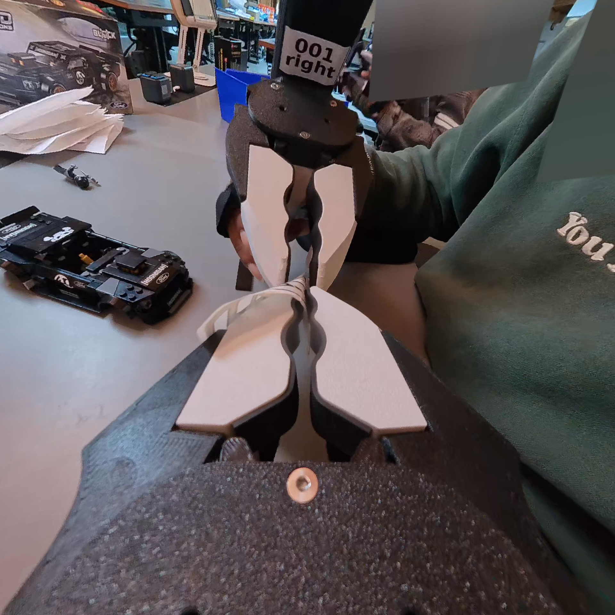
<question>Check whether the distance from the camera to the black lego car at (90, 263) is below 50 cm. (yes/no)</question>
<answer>Yes</answer>
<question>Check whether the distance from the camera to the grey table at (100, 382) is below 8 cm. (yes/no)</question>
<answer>No</answer>
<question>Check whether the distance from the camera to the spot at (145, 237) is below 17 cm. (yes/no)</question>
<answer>No</answer>
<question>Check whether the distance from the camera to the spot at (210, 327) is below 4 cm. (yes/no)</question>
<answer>No</answer>
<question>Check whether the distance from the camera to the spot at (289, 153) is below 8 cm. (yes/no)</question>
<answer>No</answer>
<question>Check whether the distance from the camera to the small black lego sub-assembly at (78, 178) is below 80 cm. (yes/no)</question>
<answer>Yes</answer>
